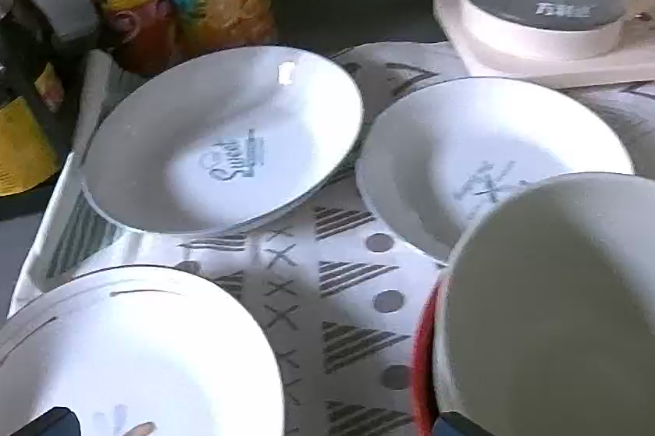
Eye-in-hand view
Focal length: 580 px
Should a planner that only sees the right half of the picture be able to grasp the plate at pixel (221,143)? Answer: No
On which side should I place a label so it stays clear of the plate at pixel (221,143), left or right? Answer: Right
